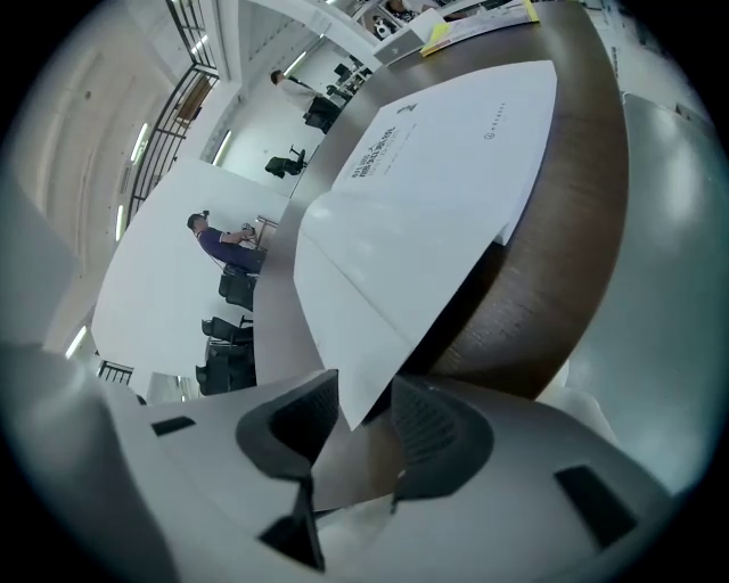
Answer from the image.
**Question:** So which is further, the spot at [317, 189] or the spot at [328, 311]?
**Answer:** The spot at [317, 189].

**Question:** Is the spot at [313, 410] farther from the camera than the spot at [267, 309], or is it the other way around?
**Answer:** The spot at [267, 309] is further away.

**Question:** Identify whichever of the spot at [517, 334] and the spot at [288, 224] lies farther from the camera.
**Answer:** The spot at [288, 224] is the farther one.

**Question:** How far away does the spot at [263, 155] sit from the point where this was shot (inches)?
**Answer:** It's about 127.9 in away.

**Question:** how far away is the spot at [317, 189] from the spot at [517, 334]
(in inches)
**Answer:** Somewhere around 16.7 in.

**Question:** The spot at [263, 155] is how far from the spot at [288, 224] (inches)?
**Answer:** They're about 185.6 in apart.

